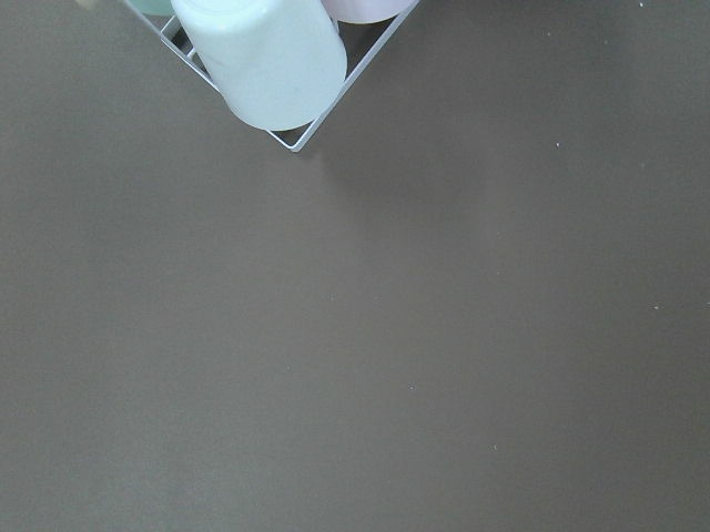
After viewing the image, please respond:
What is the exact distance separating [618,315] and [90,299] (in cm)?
39.5

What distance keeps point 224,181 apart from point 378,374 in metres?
0.185

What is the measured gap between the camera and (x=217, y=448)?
397mm

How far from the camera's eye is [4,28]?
400mm

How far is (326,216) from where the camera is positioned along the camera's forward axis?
38.3 cm

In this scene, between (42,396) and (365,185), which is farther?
(42,396)

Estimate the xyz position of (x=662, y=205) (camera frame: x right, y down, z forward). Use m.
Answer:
(0.215, -0.044, 0.360)

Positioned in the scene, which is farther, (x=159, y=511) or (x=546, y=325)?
(x=159, y=511)

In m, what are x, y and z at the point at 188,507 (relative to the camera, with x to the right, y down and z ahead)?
(-0.130, 0.185, 0.400)

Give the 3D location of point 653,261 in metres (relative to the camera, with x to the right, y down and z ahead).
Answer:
(0.210, -0.006, 0.362)

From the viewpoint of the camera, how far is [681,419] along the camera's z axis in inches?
14.33

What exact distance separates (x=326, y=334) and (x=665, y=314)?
9.49 inches

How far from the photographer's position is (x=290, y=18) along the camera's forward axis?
0.236m

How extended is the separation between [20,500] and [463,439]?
356 millimetres

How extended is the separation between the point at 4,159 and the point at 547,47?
41.9 centimetres

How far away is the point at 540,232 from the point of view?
1.209ft

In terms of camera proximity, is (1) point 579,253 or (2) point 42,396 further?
(2) point 42,396

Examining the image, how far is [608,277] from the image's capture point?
14.38 inches

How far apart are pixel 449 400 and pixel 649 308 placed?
155 millimetres

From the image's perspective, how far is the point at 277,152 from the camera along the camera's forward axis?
0.384 meters

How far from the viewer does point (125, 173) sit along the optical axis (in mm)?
396
